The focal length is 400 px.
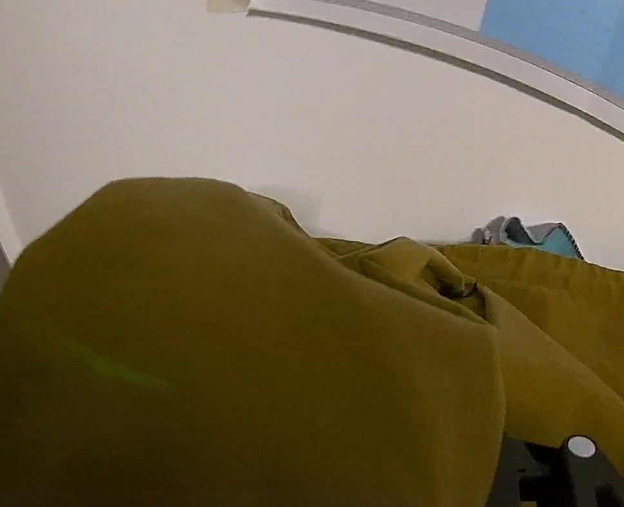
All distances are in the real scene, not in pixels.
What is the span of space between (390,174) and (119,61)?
275 millimetres

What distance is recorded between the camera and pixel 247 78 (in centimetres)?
27.1

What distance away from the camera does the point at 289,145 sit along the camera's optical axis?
0.954 feet

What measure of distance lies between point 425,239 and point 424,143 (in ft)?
0.239

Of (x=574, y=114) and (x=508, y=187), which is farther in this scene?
(x=508, y=187)

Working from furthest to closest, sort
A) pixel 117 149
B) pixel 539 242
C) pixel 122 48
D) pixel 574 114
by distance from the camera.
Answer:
pixel 117 149 > pixel 122 48 > pixel 539 242 > pixel 574 114

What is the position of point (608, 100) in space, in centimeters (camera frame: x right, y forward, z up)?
(17.0, 16.6, 8.5)

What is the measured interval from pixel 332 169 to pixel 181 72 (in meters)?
0.153

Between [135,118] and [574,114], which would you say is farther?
[135,118]

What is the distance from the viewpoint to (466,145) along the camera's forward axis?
22.8cm

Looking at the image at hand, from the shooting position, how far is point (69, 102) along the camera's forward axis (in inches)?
15.14

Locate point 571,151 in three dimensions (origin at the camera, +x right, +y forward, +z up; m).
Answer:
(0.155, 0.194, 0.059)

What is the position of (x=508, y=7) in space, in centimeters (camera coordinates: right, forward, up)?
(10.9, 16.7, 13.3)

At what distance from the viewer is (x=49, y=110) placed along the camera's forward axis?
412 millimetres

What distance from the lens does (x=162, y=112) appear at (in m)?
0.328

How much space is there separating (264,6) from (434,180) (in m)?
0.165

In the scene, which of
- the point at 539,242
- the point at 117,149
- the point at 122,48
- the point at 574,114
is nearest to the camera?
the point at 574,114

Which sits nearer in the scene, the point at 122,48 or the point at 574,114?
the point at 574,114

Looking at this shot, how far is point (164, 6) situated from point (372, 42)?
17.9cm

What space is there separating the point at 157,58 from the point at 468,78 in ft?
0.828

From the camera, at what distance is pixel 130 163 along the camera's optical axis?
39.1 cm

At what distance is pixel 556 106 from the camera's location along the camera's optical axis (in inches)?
7.31

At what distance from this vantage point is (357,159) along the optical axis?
0.887ft
